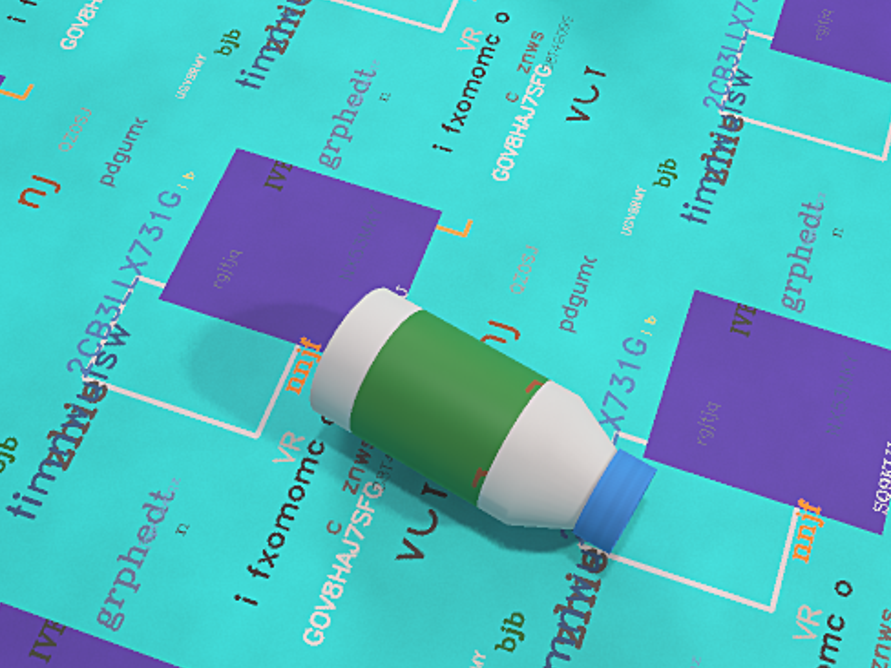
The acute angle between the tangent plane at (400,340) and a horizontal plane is 11°.
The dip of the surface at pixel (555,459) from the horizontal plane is 28°.
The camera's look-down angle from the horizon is 66°.
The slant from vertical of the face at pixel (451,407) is 74°.
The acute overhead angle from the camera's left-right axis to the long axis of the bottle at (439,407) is 32°.
